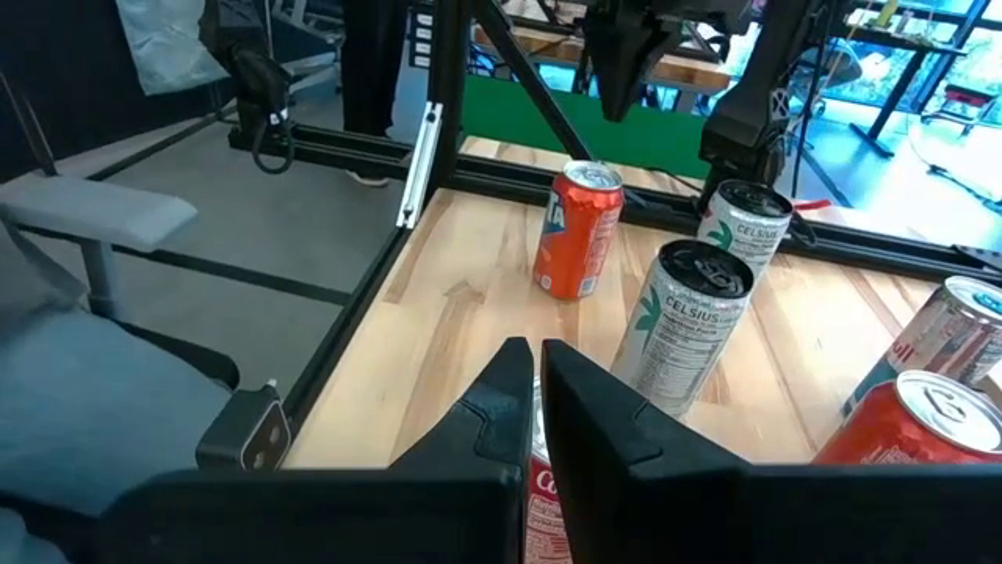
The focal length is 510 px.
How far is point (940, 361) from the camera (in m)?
0.35
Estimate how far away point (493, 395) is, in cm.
7.7
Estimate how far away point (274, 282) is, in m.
1.76
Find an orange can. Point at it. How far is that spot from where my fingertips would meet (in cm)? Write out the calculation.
Where the fingertips would meet: pixel (547, 365), depth ≈ 10.9 cm
Orange can: pixel (580, 227), depth ≈ 44.7 cm
Ahead = object depth − fingertip depth = 44.7 − 10.9 = 33.8 cm
Right of the fingertips ≈ 6.1 cm
Down from the fingertips ≈ -6.2 cm
Total distance = √(ahead² + right² + down²) = √(33.8² + 6.1² + (-6.2)²) = 34.9 cm
